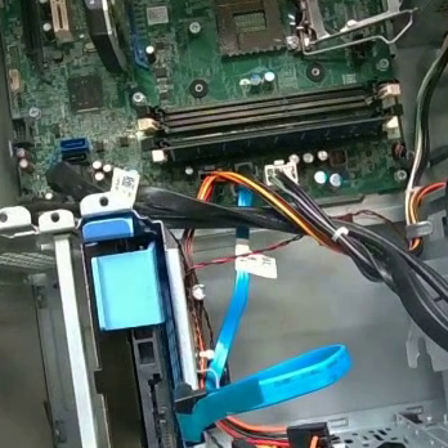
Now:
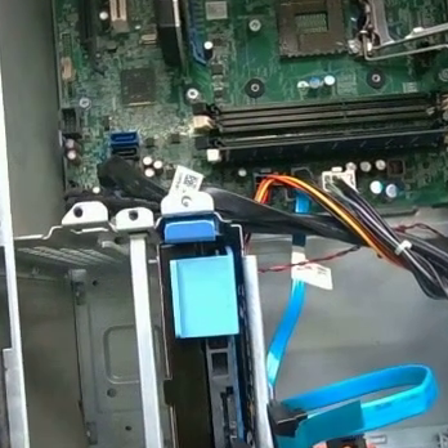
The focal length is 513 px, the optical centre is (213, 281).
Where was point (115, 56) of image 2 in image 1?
[61, 65]
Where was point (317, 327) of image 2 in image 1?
[274, 317]
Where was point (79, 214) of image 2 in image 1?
[4, 219]
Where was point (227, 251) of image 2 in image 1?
[149, 246]
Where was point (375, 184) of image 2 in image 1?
[319, 175]
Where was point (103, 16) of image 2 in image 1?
[46, 27]
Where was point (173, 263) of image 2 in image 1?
[94, 260]
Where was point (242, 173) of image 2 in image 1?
[189, 171]
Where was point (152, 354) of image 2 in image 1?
[81, 347]
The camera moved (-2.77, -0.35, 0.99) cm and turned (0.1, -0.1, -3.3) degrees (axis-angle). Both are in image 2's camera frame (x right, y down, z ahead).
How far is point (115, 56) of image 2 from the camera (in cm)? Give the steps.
Same point in image 1: (61, 65)
Lens distortion: small
With the camera's turn undone = (61, 65) rotated by (-0.1, 0.1, 3.3) degrees = (75, 58)
Shift in x = 75 − 115 = -40 px
Pixels from centre = 75 − 213 = -138 px
Depth = (focal length × move right − pixels from centre × move ahead) ÷ shift = (513 × (-2.77) − (-138) × 0.99) ÷ (-40) = (-1421.01 − (-136.62)) ÷ (-40) = -1284.39 ÷ (-40) = 32.1 cm
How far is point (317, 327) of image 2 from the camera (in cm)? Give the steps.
Same point in image 1: (274, 317)
Lens distortion: small
With the camera's turn undone = (274, 317) rotated by (-0.1, 0.1, 3.3) degrees = (273, 321)
Shift in x = 273 − 317 = -44 px
Pixels from centre = 273 − 213 = 60 px
Depth = (focal length × move right − pixels from centre × move ahead) ÷ shift = (513 × (-2.77) − 60 × 0.99) ÷ (-44) = (-1421.01 − 59.4) ÷ (-44) = -1480.41 ÷ (-44) = 33.6 cm
